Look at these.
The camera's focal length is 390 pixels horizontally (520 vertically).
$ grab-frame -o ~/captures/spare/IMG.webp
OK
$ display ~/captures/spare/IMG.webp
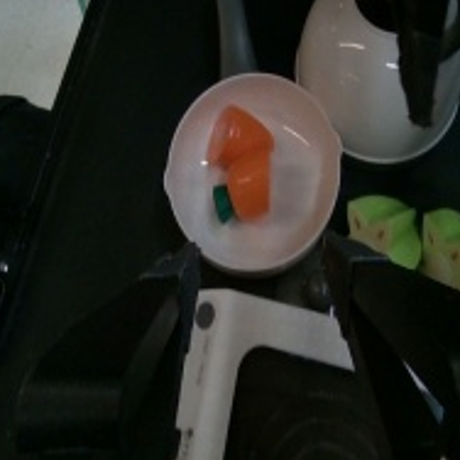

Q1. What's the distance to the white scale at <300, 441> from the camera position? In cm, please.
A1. 20.3

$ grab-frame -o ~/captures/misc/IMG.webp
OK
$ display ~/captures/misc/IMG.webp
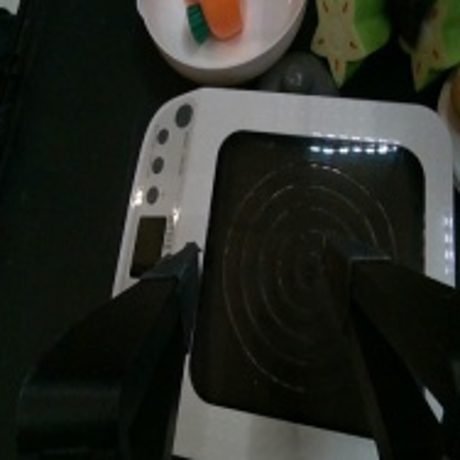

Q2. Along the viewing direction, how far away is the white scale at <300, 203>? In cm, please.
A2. 20.7

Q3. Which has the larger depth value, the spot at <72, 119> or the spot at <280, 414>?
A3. spot at <72, 119>

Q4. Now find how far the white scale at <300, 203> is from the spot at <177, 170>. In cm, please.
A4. 7.2

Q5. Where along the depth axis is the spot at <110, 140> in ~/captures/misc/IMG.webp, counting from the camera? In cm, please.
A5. 26.5

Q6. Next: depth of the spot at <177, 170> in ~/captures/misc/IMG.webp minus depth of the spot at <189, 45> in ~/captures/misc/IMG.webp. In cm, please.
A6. -4.3

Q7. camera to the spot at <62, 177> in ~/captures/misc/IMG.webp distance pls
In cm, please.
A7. 26.4

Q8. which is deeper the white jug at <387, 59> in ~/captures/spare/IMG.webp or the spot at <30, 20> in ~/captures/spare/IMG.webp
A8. spot at <30, 20> in ~/captures/spare/IMG.webp

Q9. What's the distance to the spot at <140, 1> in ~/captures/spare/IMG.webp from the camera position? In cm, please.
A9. 34.5

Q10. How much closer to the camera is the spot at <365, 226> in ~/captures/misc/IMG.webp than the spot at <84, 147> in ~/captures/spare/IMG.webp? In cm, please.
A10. 10.4

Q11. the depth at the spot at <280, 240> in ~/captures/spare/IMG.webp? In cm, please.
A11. 25.9

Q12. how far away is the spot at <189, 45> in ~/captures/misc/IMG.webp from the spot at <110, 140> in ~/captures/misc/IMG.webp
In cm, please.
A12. 7.4

